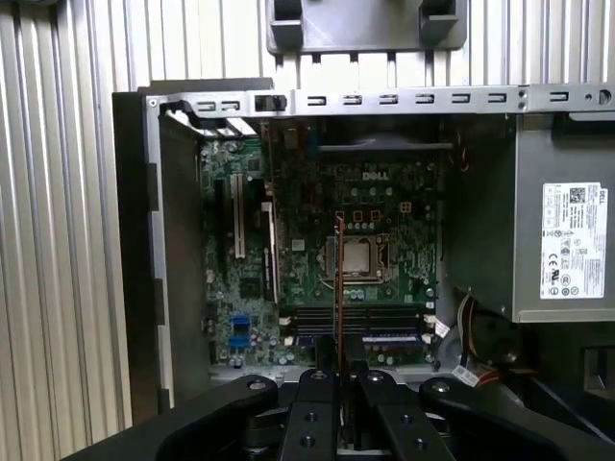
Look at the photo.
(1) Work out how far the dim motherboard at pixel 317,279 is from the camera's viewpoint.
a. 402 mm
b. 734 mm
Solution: a
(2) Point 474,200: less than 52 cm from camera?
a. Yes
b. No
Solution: a
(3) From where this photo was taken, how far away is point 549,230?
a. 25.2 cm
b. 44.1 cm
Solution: a
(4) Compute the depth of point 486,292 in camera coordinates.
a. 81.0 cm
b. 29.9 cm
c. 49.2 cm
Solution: b
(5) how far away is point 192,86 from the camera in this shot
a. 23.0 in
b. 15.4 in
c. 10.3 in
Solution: c
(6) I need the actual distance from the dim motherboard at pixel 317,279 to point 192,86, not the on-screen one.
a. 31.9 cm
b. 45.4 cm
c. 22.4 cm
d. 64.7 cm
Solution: c
